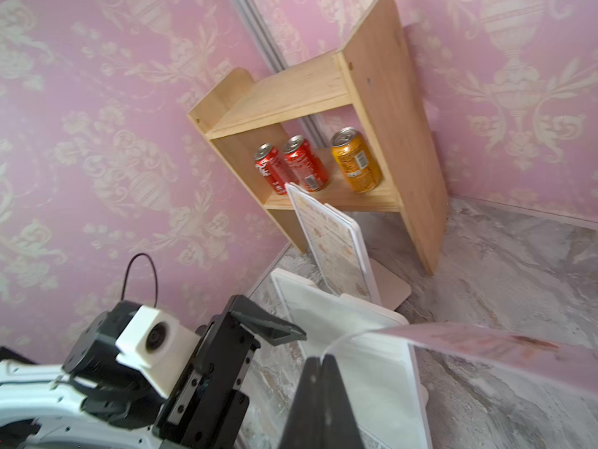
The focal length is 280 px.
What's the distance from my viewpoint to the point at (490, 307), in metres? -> 0.519 m.
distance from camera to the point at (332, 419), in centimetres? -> 6.9 cm.
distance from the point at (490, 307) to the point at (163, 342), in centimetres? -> 55.0 cm.
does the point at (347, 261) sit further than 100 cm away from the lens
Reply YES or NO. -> NO.
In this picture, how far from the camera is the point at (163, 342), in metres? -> 0.241 m.
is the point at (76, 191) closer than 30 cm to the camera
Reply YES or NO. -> NO.
